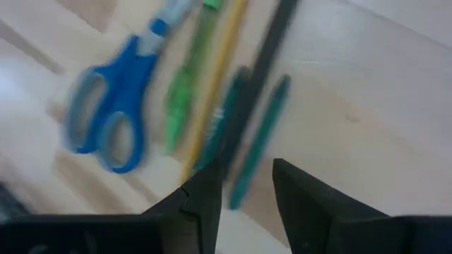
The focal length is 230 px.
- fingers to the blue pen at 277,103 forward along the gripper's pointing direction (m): 0.04
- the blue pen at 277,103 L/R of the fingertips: right
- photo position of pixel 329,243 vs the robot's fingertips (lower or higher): lower
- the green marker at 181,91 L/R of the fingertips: left
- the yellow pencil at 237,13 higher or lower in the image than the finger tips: higher
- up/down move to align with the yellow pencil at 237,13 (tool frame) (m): up: 0.07
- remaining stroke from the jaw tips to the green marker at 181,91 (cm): 5
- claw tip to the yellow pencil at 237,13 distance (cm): 9
